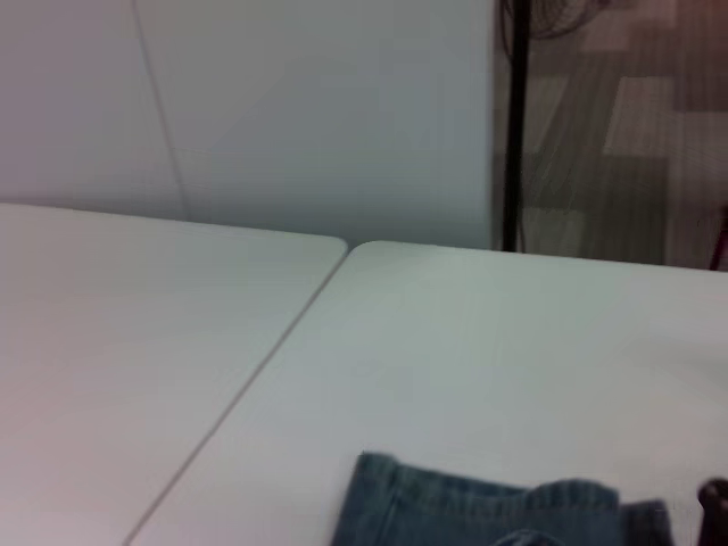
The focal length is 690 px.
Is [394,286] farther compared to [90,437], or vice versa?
[394,286]

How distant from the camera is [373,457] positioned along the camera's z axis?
1.642ft

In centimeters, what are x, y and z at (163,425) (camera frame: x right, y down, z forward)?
(-15.6, 12.1, 56.1)

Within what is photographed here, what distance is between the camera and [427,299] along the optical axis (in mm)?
666

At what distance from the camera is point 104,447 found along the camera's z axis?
548 mm

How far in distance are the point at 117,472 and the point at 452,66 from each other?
0.49 meters

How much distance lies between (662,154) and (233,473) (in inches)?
78.11

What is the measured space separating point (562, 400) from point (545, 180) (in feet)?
5.45

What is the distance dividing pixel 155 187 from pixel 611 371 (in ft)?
1.98

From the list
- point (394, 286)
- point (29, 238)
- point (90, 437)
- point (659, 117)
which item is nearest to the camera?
point (90, 437)

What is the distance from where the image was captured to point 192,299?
0.72 metres

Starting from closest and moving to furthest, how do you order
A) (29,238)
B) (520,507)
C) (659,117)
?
1. (520,507)
2. (29,238)
3. (659,117)

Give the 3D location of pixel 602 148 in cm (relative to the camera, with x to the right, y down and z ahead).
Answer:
(77.9, -40.5, 221.5)

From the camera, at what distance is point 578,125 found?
2.39m

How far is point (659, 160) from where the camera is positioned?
2099 millimetres

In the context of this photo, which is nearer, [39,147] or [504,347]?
[504,347]

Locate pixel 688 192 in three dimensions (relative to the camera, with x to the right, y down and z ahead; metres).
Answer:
(0.910, -0.228, 1.919)

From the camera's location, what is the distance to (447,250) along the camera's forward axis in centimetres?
74.0

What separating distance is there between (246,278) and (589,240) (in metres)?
1.27

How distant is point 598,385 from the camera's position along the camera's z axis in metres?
0.54

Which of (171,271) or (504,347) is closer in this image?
(504,347)

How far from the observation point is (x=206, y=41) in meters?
0.76

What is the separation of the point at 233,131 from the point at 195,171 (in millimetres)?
84
